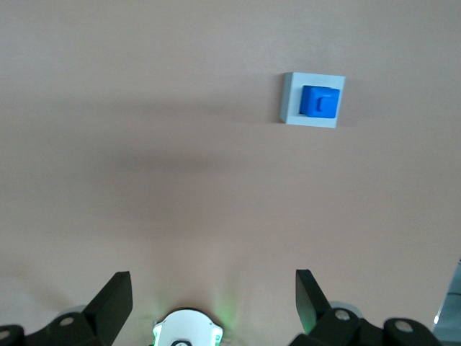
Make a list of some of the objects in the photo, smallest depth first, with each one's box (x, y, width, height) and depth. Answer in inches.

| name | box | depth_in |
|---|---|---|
| blue cube | [300, 86, 40, 33] | 16.9 |
| light blue square block | [279, 72, 67, 56] | 18.9 |

